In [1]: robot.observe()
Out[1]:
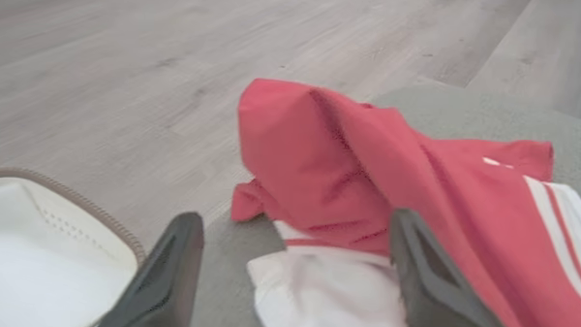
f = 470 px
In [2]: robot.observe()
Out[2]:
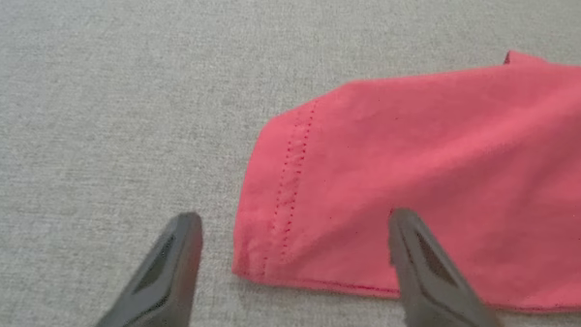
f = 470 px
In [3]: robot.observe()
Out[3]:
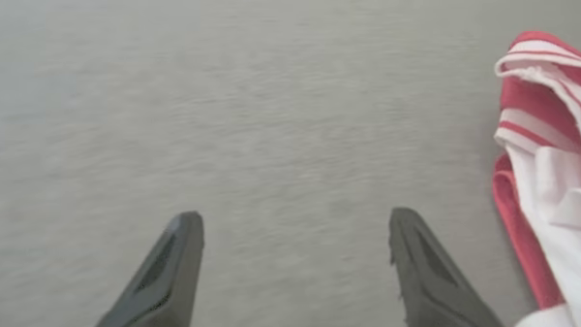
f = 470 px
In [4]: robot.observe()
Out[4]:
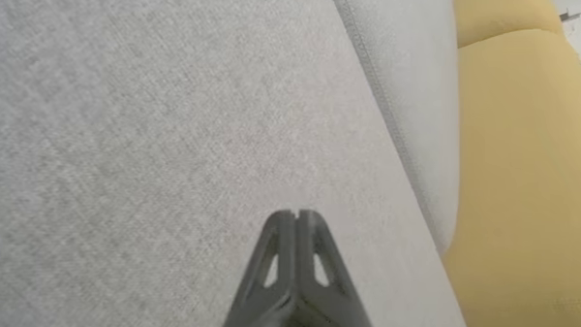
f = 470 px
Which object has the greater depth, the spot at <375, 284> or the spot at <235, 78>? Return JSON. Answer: {"result": "spot at <375, 284>"}
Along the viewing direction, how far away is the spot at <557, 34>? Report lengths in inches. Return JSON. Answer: {"result_in": 60.0}
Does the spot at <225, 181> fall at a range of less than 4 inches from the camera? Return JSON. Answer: {"result": false}
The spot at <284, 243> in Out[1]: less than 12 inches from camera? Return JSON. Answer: {"result": true}
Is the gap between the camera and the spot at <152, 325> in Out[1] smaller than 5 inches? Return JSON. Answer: {"result": true}
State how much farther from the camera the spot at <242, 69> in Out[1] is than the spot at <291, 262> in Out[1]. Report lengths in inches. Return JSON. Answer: {"result_in": 38.7}
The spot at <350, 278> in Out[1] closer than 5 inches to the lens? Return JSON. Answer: {"result": false}
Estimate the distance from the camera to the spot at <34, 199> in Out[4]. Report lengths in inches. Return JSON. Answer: {"result_in": 5.0}
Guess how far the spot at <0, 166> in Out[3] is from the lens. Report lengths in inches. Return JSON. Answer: {"result_in": 6.4}
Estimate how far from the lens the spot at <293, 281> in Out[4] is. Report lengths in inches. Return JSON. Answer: {"result_in": 3.2}
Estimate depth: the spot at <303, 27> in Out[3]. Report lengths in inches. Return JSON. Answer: {"result_in": 10.0}
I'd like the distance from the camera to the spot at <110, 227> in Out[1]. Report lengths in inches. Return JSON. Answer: {"result_in": 20.8}
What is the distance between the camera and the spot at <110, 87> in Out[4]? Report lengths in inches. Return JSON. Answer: {"result_in": 6.1}
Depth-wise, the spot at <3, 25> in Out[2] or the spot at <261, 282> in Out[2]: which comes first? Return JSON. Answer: {"result": "spot at <261, 282> in Out[2]"}
